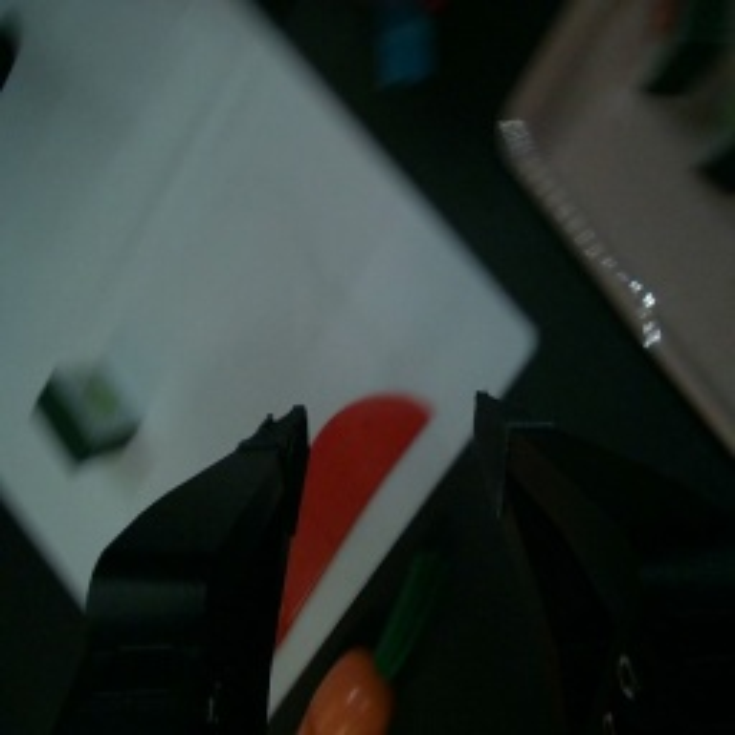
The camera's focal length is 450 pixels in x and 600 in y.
How far would I have to move to get from the white cutting board located at (259, 259) to the point located at (343, 495) in a straight line? Report lengths in inches. Use a full sentence. -> The real-world distance between the white cutting board located at (259, 259) and the point located at (343, 495) is approximately 4.3 in.
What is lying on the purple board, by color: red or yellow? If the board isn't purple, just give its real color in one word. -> White
dist point (340, 363) to point (406, 279)? Report lengths in inches. Use a full sentence. -> The real-world distance between point (340, 363) and point (406, 279) is approximately 2.0 in.
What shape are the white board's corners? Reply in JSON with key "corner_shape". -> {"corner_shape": "rounded"}
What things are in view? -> A white board, a flat red object, a small dark green and white block, an orange object with a green end, part of a tray, a blue object and black gripper jaws.
